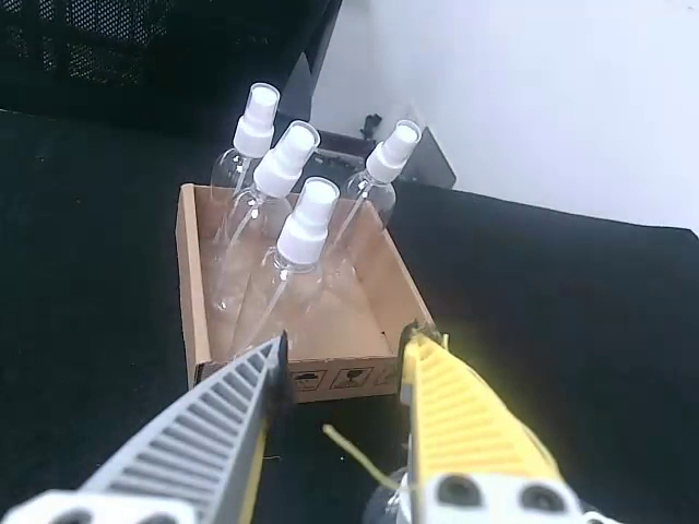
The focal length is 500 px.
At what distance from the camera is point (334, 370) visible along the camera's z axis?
29.7 cm

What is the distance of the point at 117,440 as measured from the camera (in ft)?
0.90

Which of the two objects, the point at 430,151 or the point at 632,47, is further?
the point at 430,151

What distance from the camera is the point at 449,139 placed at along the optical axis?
143.2cm

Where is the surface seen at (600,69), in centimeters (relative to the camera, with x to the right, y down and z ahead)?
(48.1, -34.2, 91.2)

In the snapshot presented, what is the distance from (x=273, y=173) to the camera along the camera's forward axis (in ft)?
0.91

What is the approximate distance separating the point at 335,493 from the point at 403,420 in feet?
0.23

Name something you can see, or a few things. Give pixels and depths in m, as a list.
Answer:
- plain white wall (524, 98): 1.112 m

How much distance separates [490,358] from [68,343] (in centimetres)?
30.7

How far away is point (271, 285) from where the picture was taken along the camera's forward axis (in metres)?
0.28

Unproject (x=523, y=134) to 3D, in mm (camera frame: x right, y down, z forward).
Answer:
(416, -271, 1112)

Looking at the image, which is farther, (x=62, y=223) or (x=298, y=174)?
(x=62, y=223)

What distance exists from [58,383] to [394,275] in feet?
0.76

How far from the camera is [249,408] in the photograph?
10.2cm

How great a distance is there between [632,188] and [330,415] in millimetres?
761

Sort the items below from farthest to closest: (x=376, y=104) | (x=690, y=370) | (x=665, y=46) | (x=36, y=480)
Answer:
1. (x=376, y=104)
2. (x=665, y=46)
3. (x=690, y=370)
4. (x=36, y=480)

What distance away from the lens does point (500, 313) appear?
1.467 feet

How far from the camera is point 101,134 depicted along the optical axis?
0.45 meters
